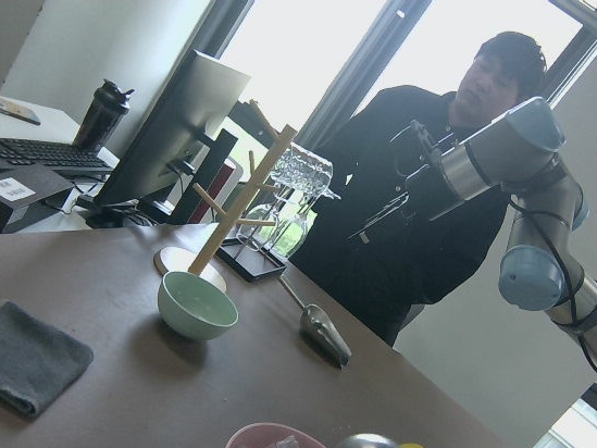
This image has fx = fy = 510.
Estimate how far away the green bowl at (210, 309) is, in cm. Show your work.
True size ≈ 12.9 cm
Opposite edges: (159, 288), (229, 326)
Apparent size = √((229 − 159)² + (326 − 288)²) = 80 px
Distance = focal length × true size ÷ apparent size = 510 × 12.9 ÷ 80 = 82.2 cm
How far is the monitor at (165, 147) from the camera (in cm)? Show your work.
True size ≈ 31.9 cm
Opposite edges: (132, 199), (220, 63)
Apparent size = √((220 − 132)² + (199 − 63)²) = 162 px
Distance = focal length × true size ÷ apparent size = 510 × 31.9 ÷ 162 = 100.4 cm
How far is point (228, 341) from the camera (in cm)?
85.7
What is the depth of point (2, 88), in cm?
195.1
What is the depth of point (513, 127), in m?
0.657
